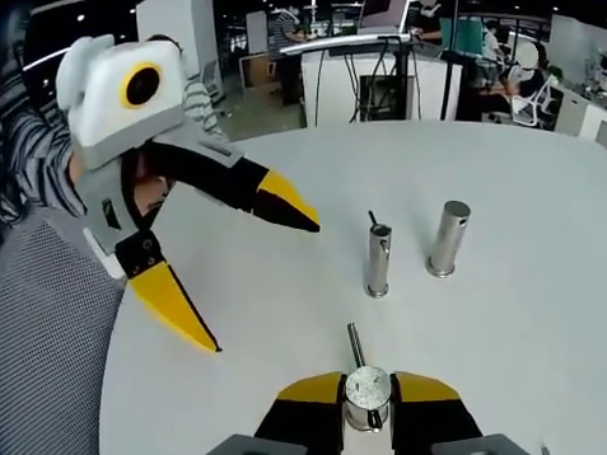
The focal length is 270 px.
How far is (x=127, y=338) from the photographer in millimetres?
199

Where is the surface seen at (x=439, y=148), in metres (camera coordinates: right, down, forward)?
(0.210, -0.133, 0.377)

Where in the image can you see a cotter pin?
(354, 341)

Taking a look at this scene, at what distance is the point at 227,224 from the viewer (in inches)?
11.67

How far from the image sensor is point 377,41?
427mm

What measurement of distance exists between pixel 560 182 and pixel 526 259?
24.6cm

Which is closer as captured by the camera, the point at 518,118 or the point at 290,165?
the point at 290,165

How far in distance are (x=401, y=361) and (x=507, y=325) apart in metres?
0.091

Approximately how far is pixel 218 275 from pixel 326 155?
0.779ft

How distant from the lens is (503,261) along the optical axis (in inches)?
7.77

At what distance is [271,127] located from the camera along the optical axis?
2715 millimetres

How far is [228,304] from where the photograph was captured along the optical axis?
0.213m

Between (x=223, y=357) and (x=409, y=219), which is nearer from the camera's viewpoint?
(x=223, y=357)

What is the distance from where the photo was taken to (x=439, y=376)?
0.139m

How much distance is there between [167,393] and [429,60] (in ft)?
6.985

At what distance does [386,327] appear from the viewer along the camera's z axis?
0.175 metres

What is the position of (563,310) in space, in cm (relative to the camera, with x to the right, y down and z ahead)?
(22.0, 6.7, 14.2)

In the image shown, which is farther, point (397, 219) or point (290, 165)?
point (290, 165)
